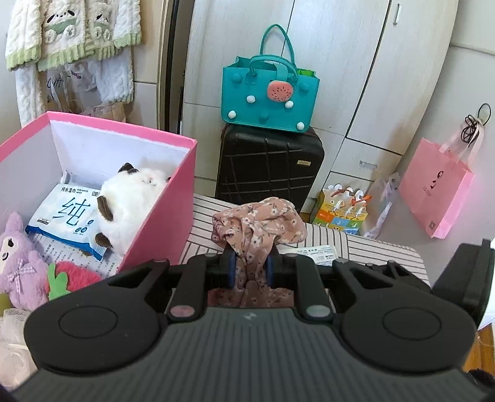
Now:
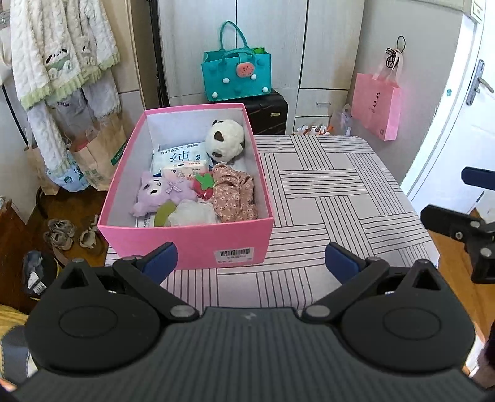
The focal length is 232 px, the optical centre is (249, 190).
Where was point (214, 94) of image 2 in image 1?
[231, 114]
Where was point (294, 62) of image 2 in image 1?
[348, 102]
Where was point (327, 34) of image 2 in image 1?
[396, 78]
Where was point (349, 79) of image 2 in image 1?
[407, 143]
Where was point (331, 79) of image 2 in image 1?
[387, 136]
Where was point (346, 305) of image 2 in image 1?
on the gripper
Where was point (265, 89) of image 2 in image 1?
[301, 125]
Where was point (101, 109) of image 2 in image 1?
[107, 93]
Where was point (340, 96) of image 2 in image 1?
[391, 161]
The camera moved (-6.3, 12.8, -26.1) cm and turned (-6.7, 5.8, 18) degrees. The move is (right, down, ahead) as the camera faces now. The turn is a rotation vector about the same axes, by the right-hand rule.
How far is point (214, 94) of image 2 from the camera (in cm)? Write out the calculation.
In image 1: (231, 114)
Lens distortion: too large to triangulate
Depth by eye ≈ 93.2 cm
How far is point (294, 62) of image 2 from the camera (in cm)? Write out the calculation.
In image 1: (348, 102)
Lens distortion: too large to triangulate
Depth by eye ≈ 105.2 cm
